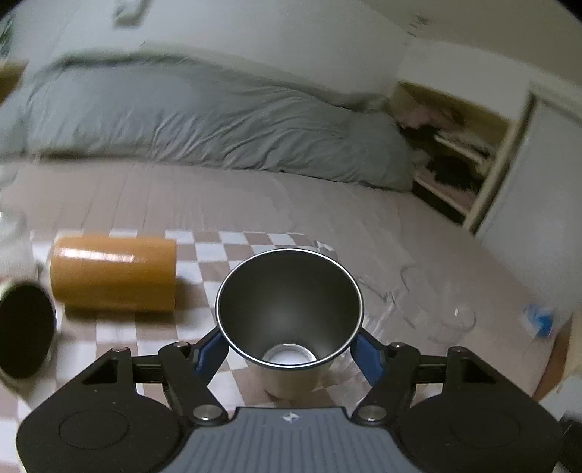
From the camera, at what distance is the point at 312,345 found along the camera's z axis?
15.6cm

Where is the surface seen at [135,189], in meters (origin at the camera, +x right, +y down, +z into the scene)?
(-0.377, -0.123, 0.599)

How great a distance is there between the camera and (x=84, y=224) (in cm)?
42.8

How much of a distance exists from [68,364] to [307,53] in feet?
4.810

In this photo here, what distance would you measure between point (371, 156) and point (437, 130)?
51.7cm

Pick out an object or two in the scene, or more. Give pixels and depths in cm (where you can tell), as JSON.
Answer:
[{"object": "orange cup", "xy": [113, 272], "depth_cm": 20.0}, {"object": "dark-mouthed cup", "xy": [24, 332]}, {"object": "metal cup", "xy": [289, 304], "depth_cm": 15.2}]

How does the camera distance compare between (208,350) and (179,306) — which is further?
(179,306)

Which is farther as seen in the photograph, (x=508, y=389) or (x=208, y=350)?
(x=208, y=350)

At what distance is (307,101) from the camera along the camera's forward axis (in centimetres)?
115.8

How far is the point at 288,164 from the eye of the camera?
1.020m

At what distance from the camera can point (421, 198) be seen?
1.431 m

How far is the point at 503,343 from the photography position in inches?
19.34

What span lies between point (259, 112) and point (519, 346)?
1.152m

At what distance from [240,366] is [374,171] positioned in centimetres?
113.7

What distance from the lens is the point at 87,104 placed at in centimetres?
61.4

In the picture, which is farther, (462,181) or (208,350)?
(462,181)

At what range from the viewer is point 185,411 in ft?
0.189

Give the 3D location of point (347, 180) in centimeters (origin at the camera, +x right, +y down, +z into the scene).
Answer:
(23.9, -23.9, 115.4)
